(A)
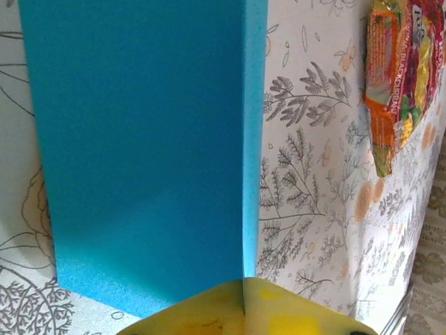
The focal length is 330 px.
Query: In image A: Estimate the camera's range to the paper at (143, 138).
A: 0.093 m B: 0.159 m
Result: A
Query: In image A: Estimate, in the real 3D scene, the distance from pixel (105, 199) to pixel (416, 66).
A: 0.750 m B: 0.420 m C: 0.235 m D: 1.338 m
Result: C
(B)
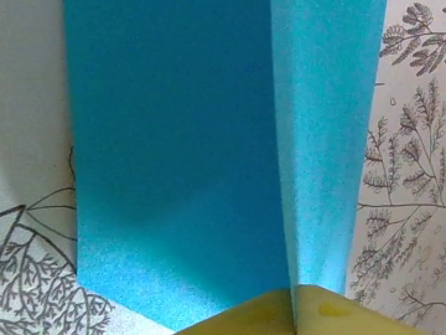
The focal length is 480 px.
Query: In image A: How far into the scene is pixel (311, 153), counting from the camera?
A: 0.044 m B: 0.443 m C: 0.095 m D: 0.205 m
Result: D
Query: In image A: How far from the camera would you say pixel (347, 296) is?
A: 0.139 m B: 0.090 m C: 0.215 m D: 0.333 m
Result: D
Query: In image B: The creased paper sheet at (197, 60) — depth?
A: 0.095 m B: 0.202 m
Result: A
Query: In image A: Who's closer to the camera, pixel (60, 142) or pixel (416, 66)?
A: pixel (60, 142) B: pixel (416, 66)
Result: A
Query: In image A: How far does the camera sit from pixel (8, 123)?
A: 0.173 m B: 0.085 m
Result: B
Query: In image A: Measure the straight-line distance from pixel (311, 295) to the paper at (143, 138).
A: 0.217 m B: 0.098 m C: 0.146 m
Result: A
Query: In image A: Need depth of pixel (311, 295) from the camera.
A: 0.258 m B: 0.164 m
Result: A
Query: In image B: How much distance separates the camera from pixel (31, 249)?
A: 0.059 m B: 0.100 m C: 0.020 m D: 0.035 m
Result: B
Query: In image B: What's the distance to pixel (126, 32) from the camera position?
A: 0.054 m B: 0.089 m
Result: B
